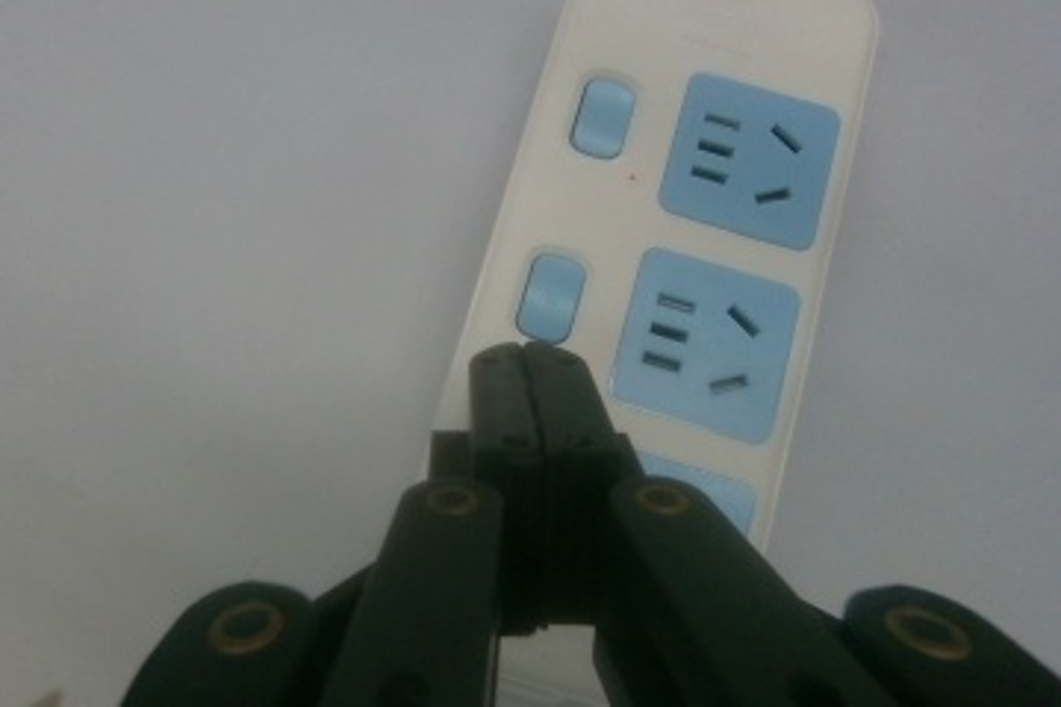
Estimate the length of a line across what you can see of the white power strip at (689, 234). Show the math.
Physical size ~ 7.0 cm
Opposite edges: (510, 179), (822, 276)
Size in pixels = sqrt((822 - 510)**2 + (276 - 179)**2) = 327 px
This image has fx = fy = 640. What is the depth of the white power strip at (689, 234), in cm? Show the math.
Distance from the camera = focal length * physical size / size in pixels = 640 * 7.0 / 327 = 13.7 cm
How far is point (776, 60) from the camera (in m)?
0.146
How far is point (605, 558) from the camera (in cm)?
7.4
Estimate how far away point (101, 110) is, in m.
0.170
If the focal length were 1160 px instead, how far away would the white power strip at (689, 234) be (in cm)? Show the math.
Distance from the camera = focal length * physical size / size in pixels = 1160 * 7.0 / 327 = 24.8 cm
